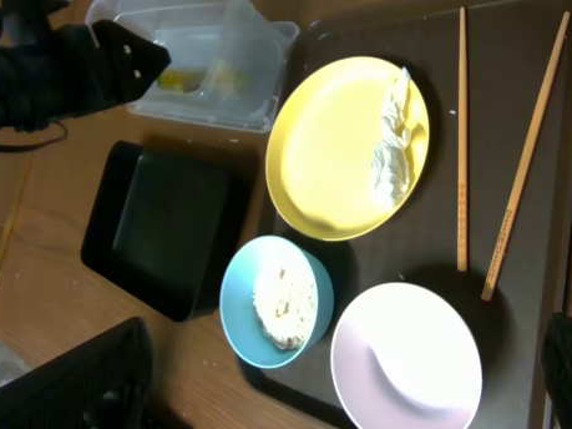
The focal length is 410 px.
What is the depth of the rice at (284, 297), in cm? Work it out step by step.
True size: about 7.7 cm
Opposite edges: (281, 348), (287, 270)
Size in the image = sqrt((287 - 281)^2 + (348 - 270)^2) = 78 px
Distance = focal length * true size / size in the image = 410 * 7.7 / 78 = 40.5 cm
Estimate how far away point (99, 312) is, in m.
0.600
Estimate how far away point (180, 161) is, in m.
0.551
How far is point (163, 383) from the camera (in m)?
0.497
